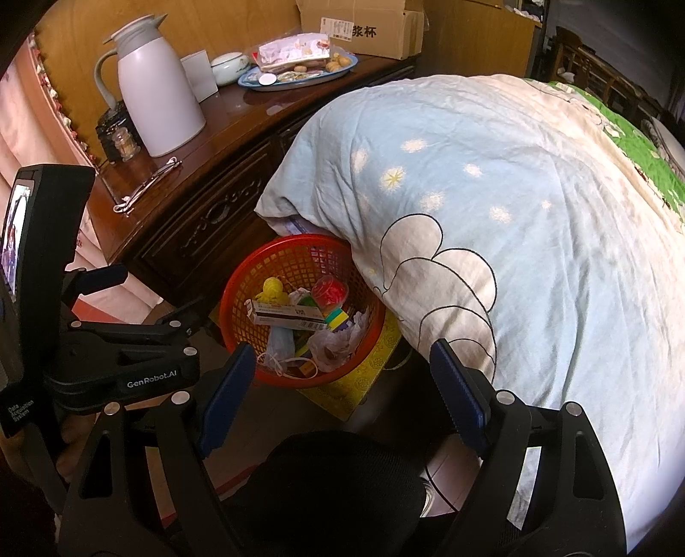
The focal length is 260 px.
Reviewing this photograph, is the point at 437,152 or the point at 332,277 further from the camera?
the point at 332,277

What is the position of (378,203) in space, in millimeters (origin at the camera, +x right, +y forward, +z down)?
(26, 191, -52)

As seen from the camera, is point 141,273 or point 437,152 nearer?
point 437,152

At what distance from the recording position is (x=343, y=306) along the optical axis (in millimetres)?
391

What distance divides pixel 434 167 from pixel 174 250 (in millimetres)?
423

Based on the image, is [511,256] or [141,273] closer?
[511,256]

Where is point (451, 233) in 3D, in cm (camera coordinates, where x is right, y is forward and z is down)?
(6.4, 14.8, -2.4)

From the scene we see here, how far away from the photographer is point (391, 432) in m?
0.535

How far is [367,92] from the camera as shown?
23.3cm

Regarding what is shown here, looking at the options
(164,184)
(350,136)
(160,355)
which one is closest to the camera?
(160,355)

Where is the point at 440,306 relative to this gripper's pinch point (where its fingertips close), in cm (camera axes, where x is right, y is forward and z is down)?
(5.9, 2.7, -1.6)

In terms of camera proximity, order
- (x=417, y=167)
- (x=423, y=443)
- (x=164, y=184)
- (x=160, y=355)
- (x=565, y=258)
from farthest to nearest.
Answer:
(x=423, y=443), (x=164, y=184), (x=417, y=167), (x=565, y=258), (x=160, y=355)

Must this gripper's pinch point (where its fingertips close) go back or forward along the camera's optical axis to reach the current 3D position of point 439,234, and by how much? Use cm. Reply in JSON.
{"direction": "forward", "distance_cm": 2.4}

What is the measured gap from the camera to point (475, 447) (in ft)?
0.206

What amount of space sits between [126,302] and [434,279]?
1032 mm

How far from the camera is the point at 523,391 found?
0.349 feet

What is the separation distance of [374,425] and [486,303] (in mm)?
539

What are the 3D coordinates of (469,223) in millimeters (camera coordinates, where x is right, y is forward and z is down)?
(75, 144, -30)

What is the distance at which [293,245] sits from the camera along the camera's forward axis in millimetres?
379

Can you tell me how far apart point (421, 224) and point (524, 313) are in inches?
3.33

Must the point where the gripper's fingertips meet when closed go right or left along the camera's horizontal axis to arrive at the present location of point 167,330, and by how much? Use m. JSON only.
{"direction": "left", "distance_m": 0.096}

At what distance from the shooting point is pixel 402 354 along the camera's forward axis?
51.3 centimetres

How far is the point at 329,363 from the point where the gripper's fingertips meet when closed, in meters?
0.215

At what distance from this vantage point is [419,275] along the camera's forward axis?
0.167 meters

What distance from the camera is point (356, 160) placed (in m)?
0.201

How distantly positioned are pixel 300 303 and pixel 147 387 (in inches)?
12.12

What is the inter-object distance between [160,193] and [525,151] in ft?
1.568
